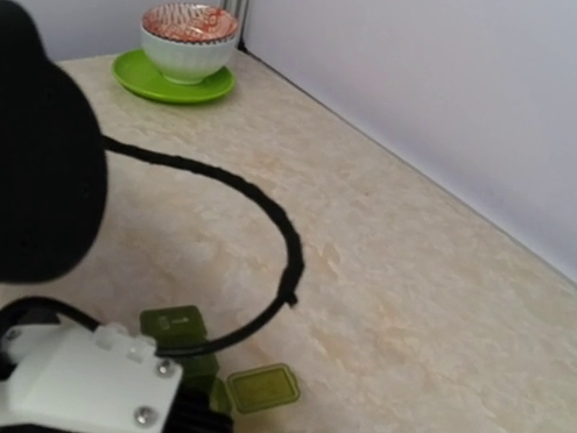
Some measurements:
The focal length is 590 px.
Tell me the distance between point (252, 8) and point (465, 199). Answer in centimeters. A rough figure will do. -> 45 cm
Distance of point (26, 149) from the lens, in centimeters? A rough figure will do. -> 14 cm
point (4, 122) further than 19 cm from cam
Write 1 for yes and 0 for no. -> 0
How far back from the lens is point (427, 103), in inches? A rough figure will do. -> 27 in
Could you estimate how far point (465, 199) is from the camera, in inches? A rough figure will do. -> 27 in
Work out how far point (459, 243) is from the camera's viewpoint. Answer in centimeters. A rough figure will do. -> 58 cm
